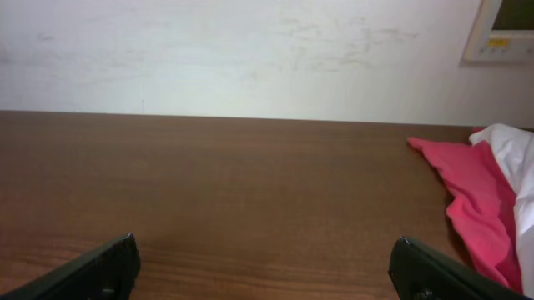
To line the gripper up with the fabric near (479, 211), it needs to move 27.4 cm right.
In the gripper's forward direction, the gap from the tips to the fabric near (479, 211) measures 21.0 cm.
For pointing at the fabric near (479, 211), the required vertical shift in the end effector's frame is down.
